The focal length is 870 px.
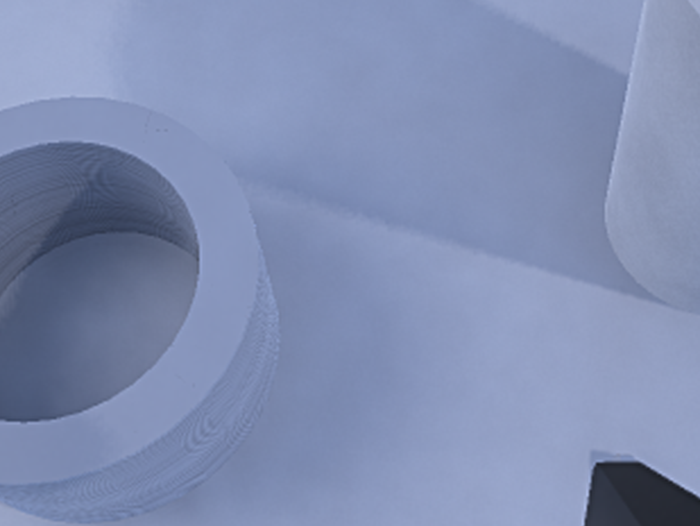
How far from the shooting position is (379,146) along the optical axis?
0.916 feet

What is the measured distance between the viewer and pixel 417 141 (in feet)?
0.917

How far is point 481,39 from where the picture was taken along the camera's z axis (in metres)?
0.297

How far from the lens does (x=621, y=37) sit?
0.967ft

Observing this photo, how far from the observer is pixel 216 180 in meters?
0.219
